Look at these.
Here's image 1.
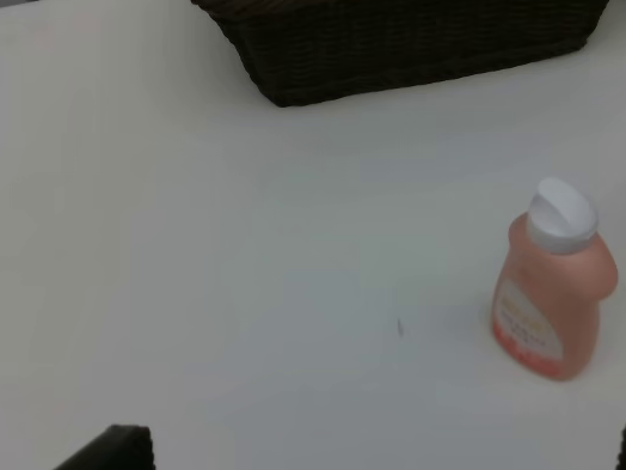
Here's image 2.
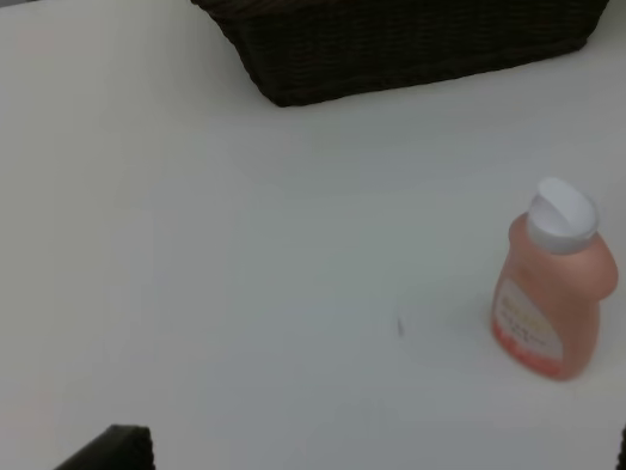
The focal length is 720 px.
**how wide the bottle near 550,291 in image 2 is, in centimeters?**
Approx. 4.7 cm

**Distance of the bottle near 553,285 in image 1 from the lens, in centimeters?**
Approx. 31.1 cm

